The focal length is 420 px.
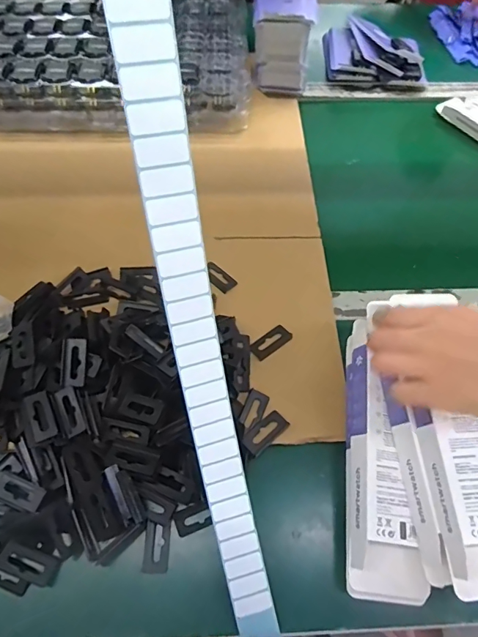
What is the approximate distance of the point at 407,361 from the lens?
29.9 centimetres

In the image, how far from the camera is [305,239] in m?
0.543

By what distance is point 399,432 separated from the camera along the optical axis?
1.201 ft

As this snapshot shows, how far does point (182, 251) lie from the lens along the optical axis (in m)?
0.268

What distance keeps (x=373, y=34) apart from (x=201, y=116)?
40.2 cm

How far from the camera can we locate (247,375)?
449mm

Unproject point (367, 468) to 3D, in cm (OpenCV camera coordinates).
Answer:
(11.2, 13.0, 36.3)

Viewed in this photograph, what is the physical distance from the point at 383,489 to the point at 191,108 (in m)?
0.580

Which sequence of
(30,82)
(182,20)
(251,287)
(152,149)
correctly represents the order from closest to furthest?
(152,149)
(251,287)
(30,82)
(182,20)

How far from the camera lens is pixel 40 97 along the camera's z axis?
61.7 centimetres

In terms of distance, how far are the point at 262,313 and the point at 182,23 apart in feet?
1.876

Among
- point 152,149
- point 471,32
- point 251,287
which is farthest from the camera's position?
point 471,32

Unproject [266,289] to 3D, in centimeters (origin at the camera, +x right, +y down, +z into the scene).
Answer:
(3.3, -3.5, 50.3)

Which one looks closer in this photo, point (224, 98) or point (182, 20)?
point (224, 98)

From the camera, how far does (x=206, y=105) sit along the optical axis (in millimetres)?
647

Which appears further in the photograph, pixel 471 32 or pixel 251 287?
pixel 471 32

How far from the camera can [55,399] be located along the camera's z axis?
1.324 feet

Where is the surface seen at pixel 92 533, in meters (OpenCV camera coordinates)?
(-0.132, 0.193, 0.375)

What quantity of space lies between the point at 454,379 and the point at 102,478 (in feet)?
1.008

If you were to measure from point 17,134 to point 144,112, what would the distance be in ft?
1.835

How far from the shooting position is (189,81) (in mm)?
605

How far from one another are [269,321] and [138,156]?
279 mm

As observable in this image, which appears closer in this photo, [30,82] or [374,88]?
[30,82]
